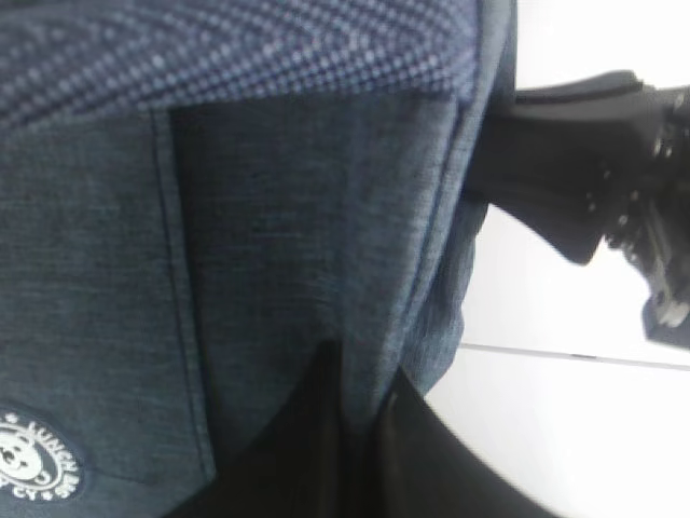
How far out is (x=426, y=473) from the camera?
0.071 metres

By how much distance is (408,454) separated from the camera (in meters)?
0.075

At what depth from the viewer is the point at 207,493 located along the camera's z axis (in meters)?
0.066

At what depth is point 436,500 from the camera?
0.064 m

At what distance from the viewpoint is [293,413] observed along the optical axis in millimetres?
87

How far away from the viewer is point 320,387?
9.5 cm

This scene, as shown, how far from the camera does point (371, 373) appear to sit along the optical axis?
0.322 feet

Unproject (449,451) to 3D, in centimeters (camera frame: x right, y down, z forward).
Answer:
(1.5, 3.0, 7.6)

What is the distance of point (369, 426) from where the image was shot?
3.79 inches

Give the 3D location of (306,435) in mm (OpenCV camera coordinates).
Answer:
(-6, 29, 80)

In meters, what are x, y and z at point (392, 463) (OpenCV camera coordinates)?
(0.007, 0.030, 0.073)

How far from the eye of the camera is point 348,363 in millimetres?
102
